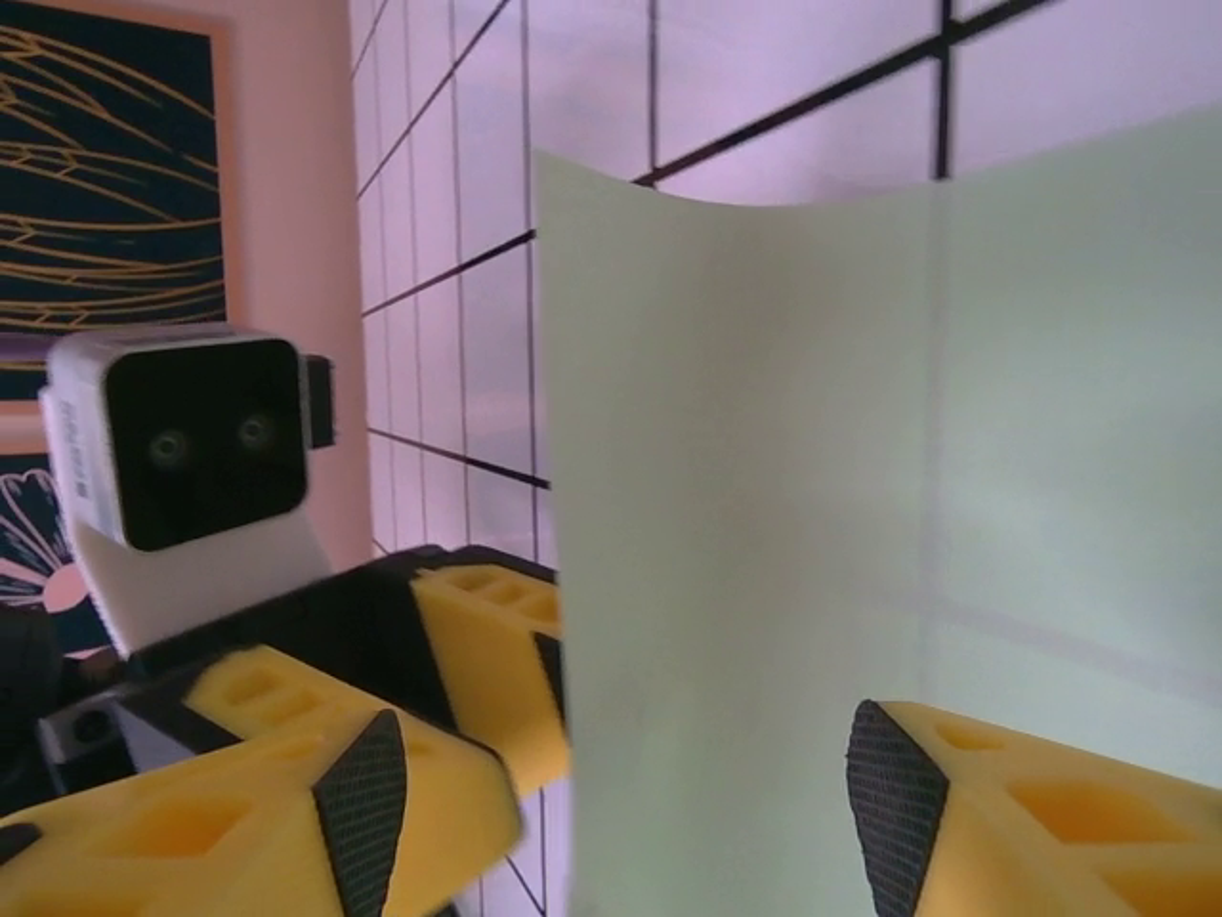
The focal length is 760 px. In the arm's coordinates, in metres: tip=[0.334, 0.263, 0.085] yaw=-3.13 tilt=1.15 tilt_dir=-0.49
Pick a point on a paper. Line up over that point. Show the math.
Paper: at (888, 447)
Where the gripper would land: (1015, 662)
Gap right in the picture ~ -0.025 m
Gap up in the picture ~ 0.036 m
Picture right, in the arm's axes = (cos(yaw), sin(yaw)) = (cos(-3.13), sin(-3.13)) = (-1.000, -0.012)
Picture up, in the arm's axes = (-sin(yaw), cos(yaw)) = (0.012, -1.000)
Move = gap right * picture right + gap up * picture up = -0.025 * (-1.000, -0.012) + 0.036 * (0.012, -1.000) = (0.025, -0.036) m
Target = tip + move = (0.334, 0.263) + (0.025, -0.036) = (0.359, 0.227) m
Length of the move = sqrt(0.025**2 + (-0.036)**2) = 0.044 m
Lined up before moving (within 0.02 m)? 0.044 >= 0.02, so no
